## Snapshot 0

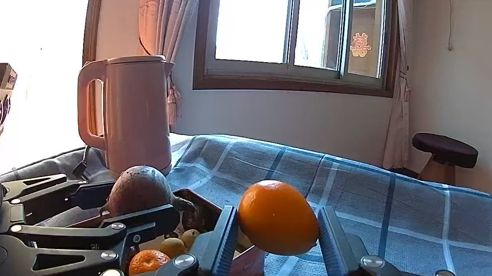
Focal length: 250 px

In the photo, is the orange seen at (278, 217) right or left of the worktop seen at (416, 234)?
Left
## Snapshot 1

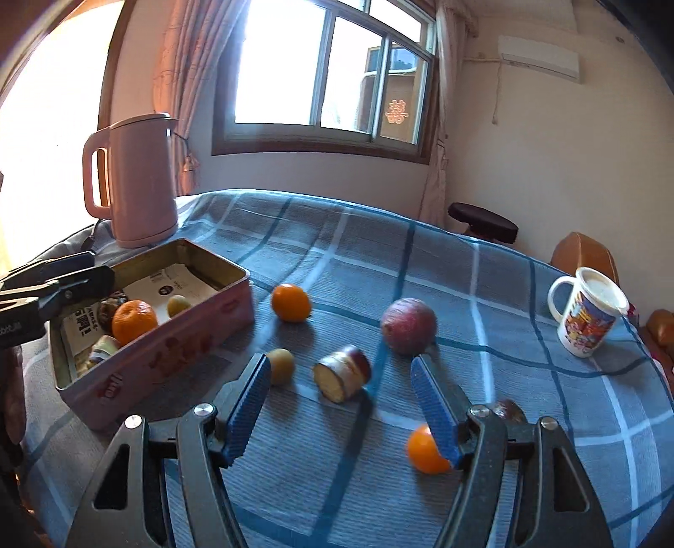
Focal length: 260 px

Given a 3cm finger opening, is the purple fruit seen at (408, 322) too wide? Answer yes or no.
Yes
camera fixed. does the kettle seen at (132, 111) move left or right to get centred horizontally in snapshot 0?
Right
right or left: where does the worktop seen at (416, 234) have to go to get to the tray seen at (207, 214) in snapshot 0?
Left
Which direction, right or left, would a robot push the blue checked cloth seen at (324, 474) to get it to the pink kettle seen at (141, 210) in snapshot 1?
Left
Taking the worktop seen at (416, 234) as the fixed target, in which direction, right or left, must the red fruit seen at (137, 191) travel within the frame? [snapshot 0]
Right
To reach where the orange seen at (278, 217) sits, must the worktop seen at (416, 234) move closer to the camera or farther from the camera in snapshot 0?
Closer
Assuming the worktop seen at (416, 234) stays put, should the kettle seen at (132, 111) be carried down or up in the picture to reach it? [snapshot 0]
Down
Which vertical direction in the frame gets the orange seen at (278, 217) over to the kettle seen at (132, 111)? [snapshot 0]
Up
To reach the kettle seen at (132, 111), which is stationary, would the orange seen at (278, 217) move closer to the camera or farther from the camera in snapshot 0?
Farther
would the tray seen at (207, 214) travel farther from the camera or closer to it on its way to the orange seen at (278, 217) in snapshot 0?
Closer
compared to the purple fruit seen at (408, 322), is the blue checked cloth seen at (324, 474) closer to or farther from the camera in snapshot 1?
Closer
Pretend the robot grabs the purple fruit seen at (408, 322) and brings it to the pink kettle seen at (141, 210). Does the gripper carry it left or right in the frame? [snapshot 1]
Left
